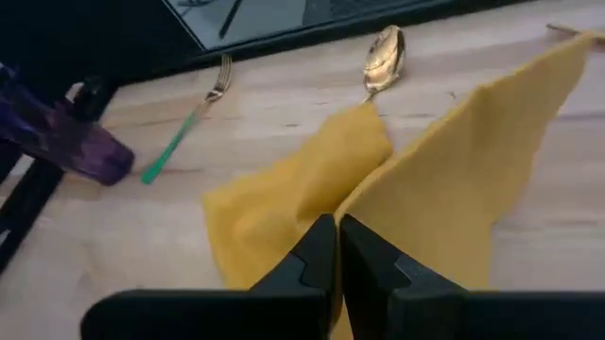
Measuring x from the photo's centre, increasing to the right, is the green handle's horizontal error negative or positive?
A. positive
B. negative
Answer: B
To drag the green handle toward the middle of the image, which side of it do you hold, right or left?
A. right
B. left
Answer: A
